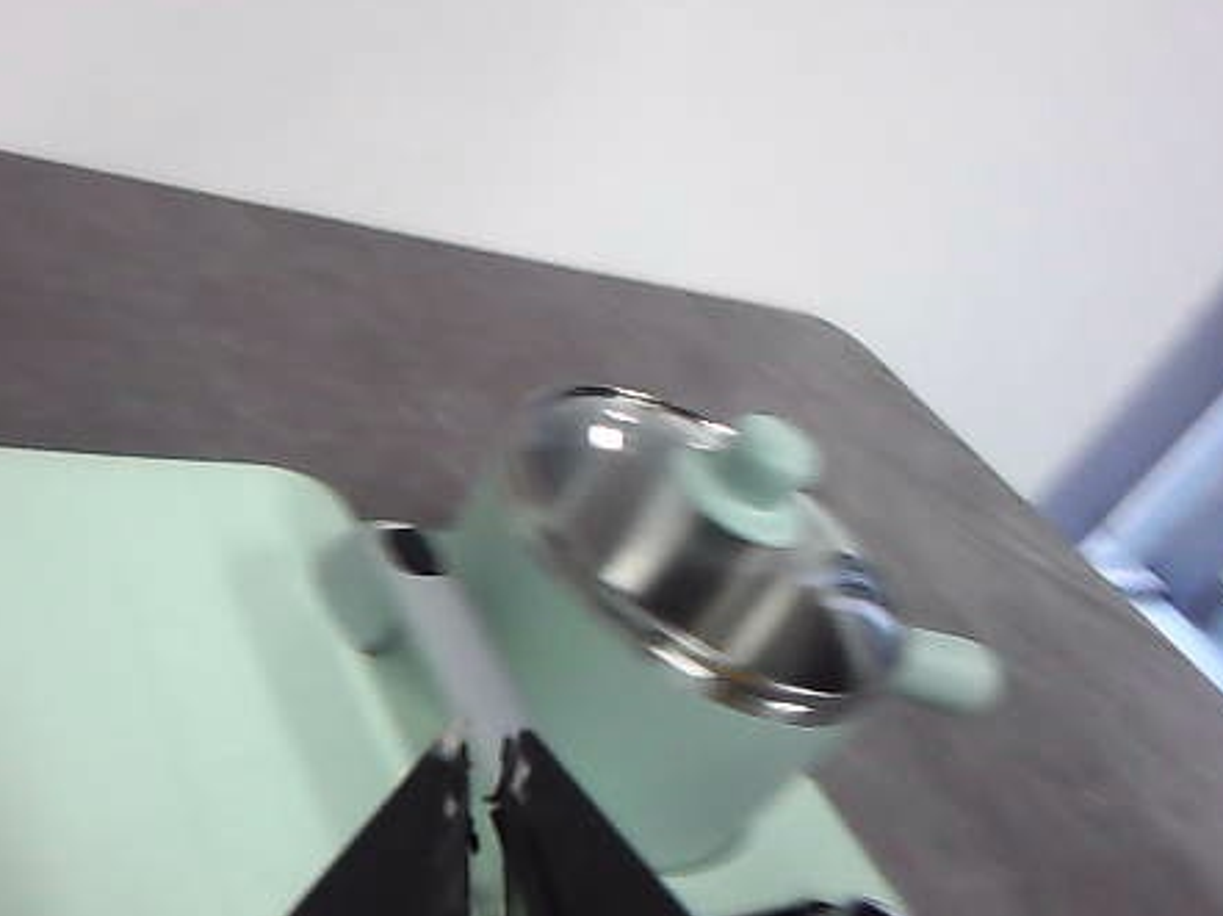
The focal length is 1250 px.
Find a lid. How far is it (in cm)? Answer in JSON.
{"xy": [676, 516], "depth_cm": 41.6}
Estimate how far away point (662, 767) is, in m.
0.391
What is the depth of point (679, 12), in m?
0.867
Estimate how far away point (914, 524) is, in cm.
89.9
